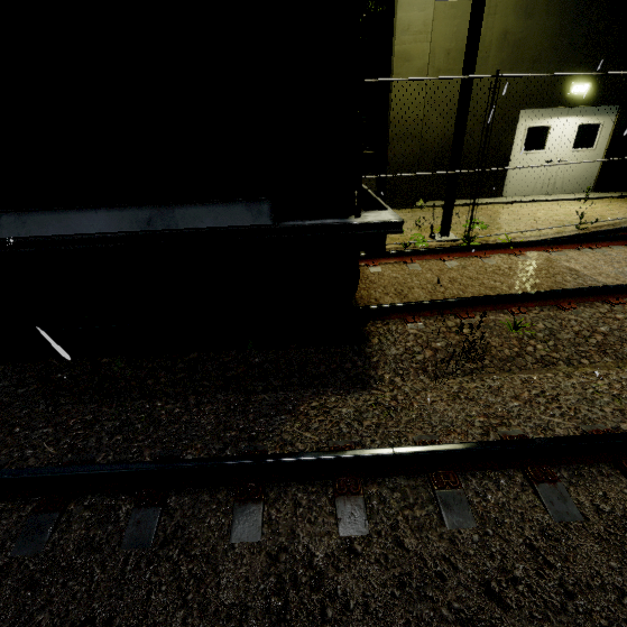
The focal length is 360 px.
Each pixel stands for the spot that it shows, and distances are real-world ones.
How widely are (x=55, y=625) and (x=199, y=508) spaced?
918 mm

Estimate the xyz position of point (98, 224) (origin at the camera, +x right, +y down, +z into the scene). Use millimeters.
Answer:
(-2198, -900, 3654)

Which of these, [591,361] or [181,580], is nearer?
[181,580]

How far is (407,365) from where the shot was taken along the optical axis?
4.07m

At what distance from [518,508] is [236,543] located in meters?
1.94

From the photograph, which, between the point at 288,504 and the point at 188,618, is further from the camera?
the point at 288,504

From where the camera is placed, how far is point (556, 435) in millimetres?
3007

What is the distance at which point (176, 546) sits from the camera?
2.31 metres

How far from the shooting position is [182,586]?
211 centimetres

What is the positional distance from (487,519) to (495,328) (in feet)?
8.98

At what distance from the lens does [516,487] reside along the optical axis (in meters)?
2.61

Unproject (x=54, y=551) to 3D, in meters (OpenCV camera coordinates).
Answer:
(-1.70, 1.56, 2.30)

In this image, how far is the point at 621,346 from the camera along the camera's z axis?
429 cm

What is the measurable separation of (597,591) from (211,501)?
2.43 m

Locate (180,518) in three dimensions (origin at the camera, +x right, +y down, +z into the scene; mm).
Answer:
(-934, 1439, 2469)

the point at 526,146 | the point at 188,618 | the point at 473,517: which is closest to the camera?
the point at 188,618

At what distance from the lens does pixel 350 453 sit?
2652mm

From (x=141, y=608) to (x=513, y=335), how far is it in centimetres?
445

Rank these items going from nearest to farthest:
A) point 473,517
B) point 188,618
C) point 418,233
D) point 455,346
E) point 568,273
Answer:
1. point 188,618
2. point 473,517
3. point 455,346
4. point 568,273
5. point 418,233

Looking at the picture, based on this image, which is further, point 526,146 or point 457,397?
point 526,146

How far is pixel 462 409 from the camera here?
337 centimetres

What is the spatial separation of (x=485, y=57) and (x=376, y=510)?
12069mm

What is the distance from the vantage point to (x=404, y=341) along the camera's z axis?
14.4 feet
